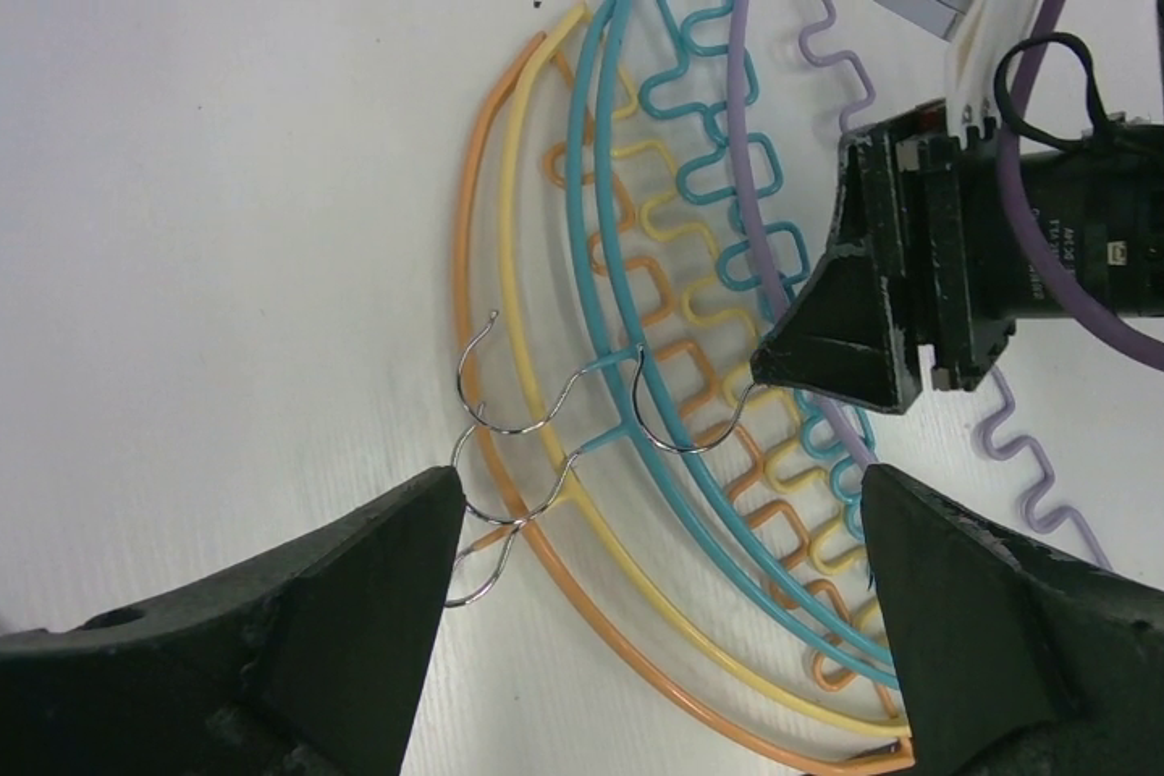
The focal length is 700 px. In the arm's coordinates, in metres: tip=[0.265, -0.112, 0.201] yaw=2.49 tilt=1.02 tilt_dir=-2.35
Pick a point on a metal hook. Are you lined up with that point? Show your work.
Metal hook: at (641, 351)
Going straight down, the gripper lands at: (582, 477)
Offset right in the image ~ 0.024 m
Offset up in the image ~ 0.056 m
Image right, in the arm's axes = (cos(yaw), sin(yaw)) = (cos(2.49), sin(2.49)) = (-0.795, 0.606)
Image up, in the arm's axes = (-sin(yaw), cos(yaw)) = (-0.606, -0.795)
Move = offset right * image right + offset up * image up = 0.024 * (-0.795, 0.606) + 0.056 * (-0.606, -0.795) = (-0.053, -0.030) m
Target = tip + move = (0.265, -0.112) + (-0.053, -0.030) = (0.212, -0.142) m
Distance to move = sqrt((-0.053)**2 + (-0.030)**2) = 0.061 m
Lined up (within 0.02 m)? 0.061 >= 0.02, so no
